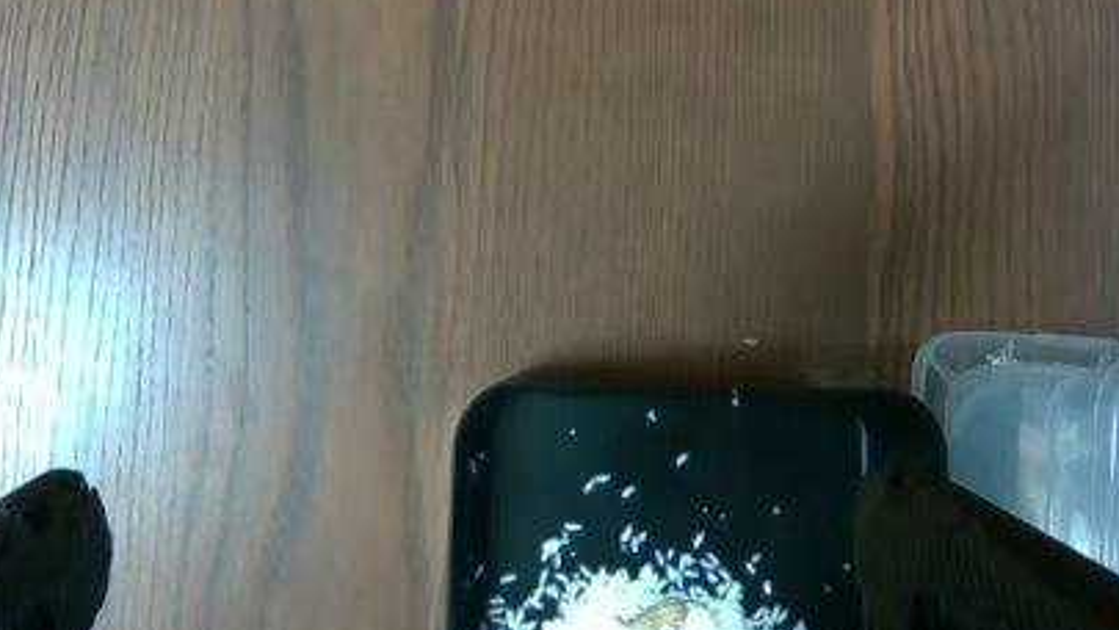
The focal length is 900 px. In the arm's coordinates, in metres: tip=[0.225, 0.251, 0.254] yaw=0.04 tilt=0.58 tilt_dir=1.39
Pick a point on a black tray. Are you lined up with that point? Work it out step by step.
Black tray: at (783, 449)
Going straight down, the gripper lands at: (376, 355)
Error right in the image ≈ 0.168 m
Error up in the image ≈ -0.038 m
Image right, in the arm's axes = (cos(yaw), sin(yaw)) = (cos(0.04), sin(0.04)) = (0.999, 0.040)
Image up, in the arm's axes = (-sin(yaw), cos(yaw)) = (-0.040, 0.999)
Move = error right · image right + error up · image up = 0.168 · (0.999, 0.040) + (-0.038) · (-0.040, 0.999) = (0.169, -0.031) m
Target = tip + move = (0.225, 0.251) + (0.169, -0.031) = (0.394, 0.220) m
Length of the move = √(0.169² + (-0.031)²) = 0.172 m
Lined up (within 0.02 m)? 0.172 ≥ 0.02, so no
